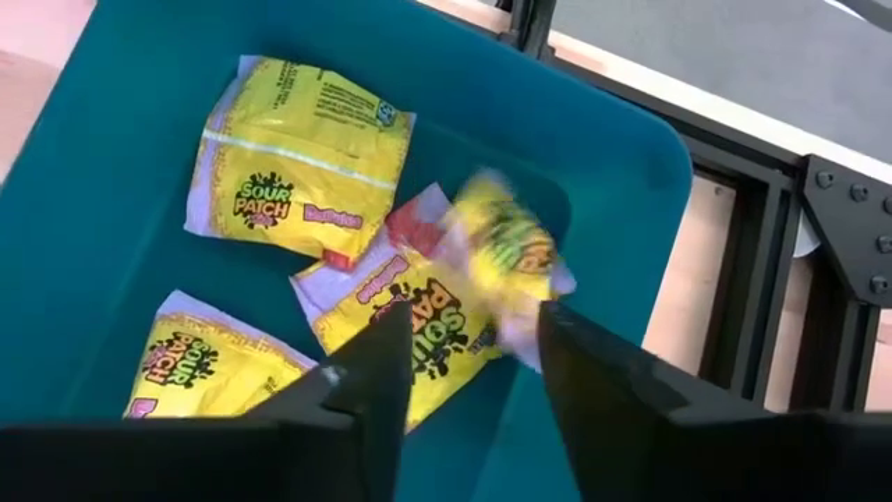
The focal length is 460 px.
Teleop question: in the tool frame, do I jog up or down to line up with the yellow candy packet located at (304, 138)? It's up.
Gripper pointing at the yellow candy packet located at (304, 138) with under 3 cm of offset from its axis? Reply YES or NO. NO.
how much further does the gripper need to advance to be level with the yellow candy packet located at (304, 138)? Still 9.1 cm.
